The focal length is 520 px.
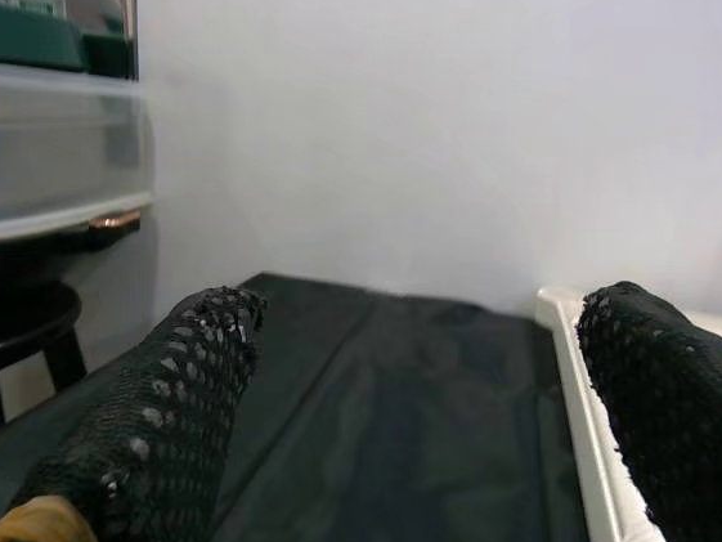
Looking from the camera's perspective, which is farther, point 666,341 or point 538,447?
point 538,447

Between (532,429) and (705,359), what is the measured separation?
13.60 inches

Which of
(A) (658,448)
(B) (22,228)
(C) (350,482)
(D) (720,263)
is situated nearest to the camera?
(A) (658,448)

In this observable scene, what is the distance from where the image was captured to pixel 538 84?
581 mm

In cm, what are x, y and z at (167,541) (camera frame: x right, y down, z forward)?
(-2.3, 3.2, 6.2)

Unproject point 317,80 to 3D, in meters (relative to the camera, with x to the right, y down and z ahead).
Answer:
(-0.051, -0.223, 0.615)

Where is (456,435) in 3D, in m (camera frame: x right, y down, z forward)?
(0.068, 0.117, 0.370)

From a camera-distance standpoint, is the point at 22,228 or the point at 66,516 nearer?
the point at 66,516

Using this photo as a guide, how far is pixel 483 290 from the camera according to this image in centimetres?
64.3

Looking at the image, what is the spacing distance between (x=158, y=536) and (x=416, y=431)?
32.5cm

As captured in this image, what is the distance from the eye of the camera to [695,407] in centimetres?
6.7

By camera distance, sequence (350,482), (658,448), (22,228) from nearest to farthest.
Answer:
(658,448), (350,482), (22,228)

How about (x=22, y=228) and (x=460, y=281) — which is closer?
(x=22, y=228)

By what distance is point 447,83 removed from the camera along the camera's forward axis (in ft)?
1.953

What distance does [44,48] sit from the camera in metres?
0.493

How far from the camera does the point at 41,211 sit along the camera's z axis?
1.658 feet

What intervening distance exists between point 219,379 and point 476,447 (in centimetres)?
31.6

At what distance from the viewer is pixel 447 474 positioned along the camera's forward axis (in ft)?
1.068

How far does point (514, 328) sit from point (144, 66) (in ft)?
1.767

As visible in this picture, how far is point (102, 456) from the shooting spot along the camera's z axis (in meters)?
0.057

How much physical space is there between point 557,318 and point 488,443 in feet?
0.817

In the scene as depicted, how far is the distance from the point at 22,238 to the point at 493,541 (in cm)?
45.8

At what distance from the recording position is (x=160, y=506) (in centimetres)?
6.1
